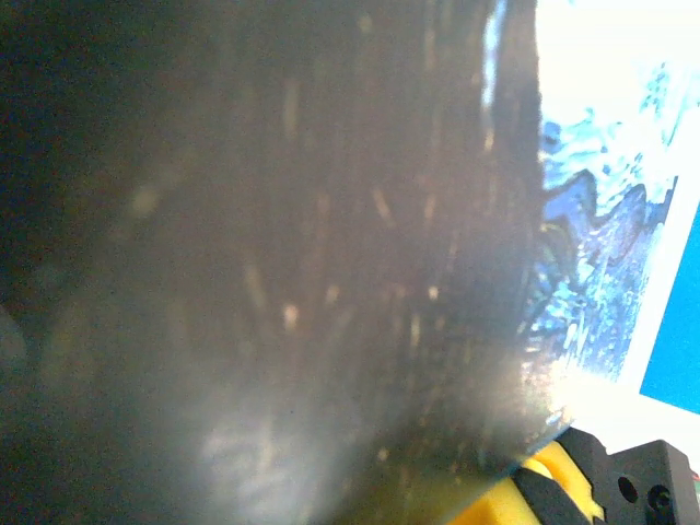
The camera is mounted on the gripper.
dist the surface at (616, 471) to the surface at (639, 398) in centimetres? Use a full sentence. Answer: The 3D distance between the surface at (616, 471) and the surface at (639, 398) comes to 54.6 cm.
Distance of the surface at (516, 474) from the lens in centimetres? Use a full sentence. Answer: From the lens, the surface at (516, 474) is about 6.2 cm away.
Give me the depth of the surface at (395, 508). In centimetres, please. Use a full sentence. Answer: The surface at (395, 508) has a depth from the camera of 4.4 cm.
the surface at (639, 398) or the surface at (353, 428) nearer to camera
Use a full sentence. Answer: Of the surface at (353, 428) and the surface at (639, 398), the one nearer the lens is the surface at (353, 428).
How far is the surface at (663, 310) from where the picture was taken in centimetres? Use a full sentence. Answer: The distance between the camera and the surface at (663, 310) comes out to 52.3 cm.
